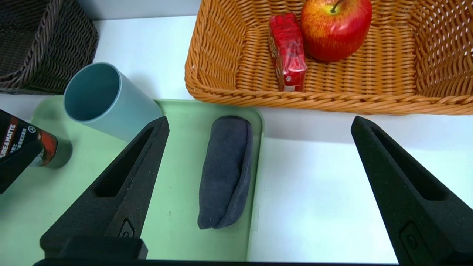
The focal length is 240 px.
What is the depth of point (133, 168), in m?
0.089
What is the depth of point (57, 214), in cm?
33.2
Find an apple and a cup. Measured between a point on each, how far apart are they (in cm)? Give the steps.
Apple: at (335, 19), depth ≈ 25.7 cm
Cup: at (123, 117), depth ≈ 26.4 cm
Difference in the image plane ≈ 25.3 cm
Depth difference = 26.4 − 25.7 = 0.7 cm
Total distance = √(difference in the image plane² + depth difference²) = √(25.3² + 0.7²) = 25.3 cm
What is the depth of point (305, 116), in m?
0.318
